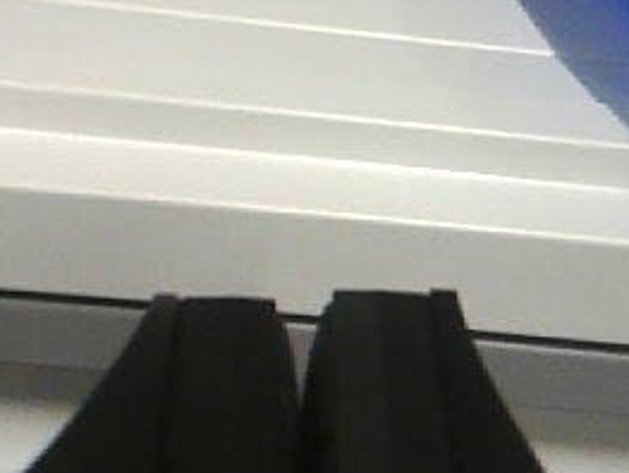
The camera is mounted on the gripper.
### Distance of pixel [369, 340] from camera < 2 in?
no

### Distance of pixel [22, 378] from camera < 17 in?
yes

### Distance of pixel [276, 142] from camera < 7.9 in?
no

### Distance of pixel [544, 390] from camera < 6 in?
no

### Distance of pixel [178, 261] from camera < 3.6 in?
no

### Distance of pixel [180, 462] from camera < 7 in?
yes

